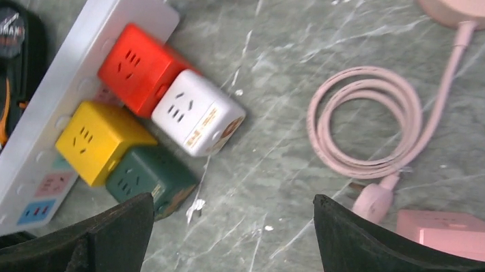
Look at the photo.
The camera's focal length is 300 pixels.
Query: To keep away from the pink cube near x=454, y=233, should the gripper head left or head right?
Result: left
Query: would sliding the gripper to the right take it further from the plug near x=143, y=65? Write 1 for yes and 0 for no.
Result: 1
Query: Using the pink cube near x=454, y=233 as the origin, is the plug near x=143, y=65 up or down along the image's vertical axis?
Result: up
